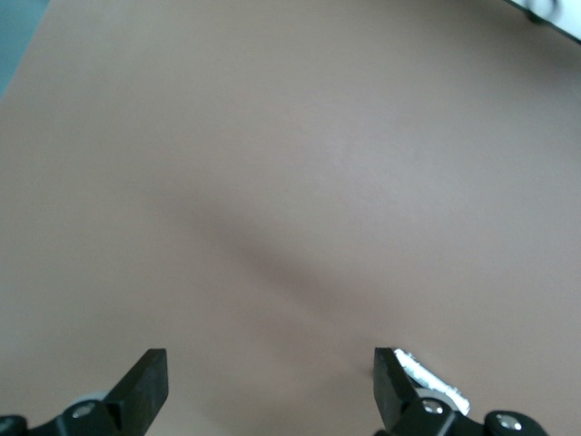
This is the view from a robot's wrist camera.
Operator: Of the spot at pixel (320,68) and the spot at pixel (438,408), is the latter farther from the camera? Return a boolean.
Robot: false
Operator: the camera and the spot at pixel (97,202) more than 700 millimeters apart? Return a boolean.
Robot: false
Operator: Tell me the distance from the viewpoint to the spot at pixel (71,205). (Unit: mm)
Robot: 543 millimeters
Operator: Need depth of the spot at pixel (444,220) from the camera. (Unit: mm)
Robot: 479 millimeters
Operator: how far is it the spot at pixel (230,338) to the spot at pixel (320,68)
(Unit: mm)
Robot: 411 millimeters
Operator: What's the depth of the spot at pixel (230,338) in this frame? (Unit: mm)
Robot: 525 millimeters
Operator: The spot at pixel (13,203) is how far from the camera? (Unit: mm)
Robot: 554 millimeters
